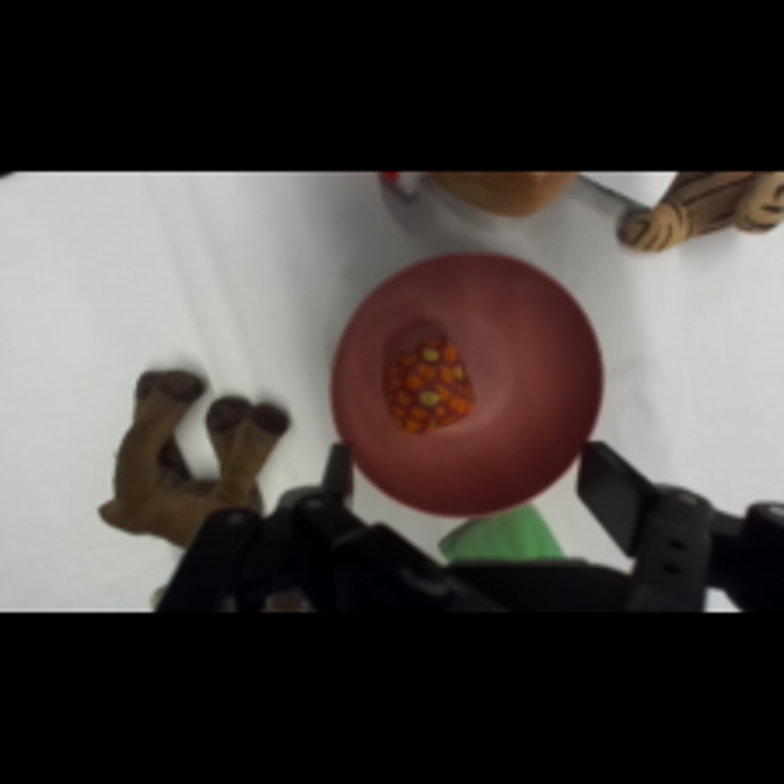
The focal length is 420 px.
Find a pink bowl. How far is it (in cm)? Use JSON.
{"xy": [533, 358], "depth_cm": 31.4}
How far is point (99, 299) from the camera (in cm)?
32.6
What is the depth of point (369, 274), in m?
0.32
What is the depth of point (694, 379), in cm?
32.8
